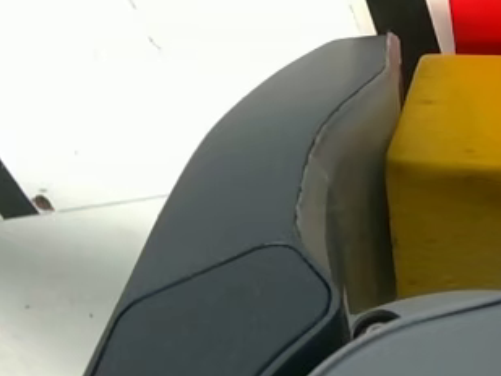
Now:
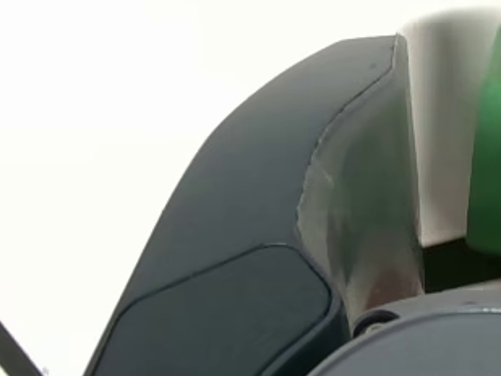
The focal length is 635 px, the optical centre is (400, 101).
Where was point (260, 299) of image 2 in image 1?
on the gripper
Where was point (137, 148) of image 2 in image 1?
out of view
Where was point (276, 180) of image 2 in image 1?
on the gripper
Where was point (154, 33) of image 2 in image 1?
out of view
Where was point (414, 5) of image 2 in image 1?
out of view
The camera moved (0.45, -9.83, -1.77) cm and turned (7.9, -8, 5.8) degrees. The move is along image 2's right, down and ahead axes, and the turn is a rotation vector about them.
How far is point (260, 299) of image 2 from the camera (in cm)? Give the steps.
Same point in image 1: it moves with the camera, so can't triangulate
Depth by eye ≈ 6.8 cm
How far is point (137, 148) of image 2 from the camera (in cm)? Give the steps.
Same point in image 1: out of view, so can't triangulate
Depth by eye ≈ 20.5 cm
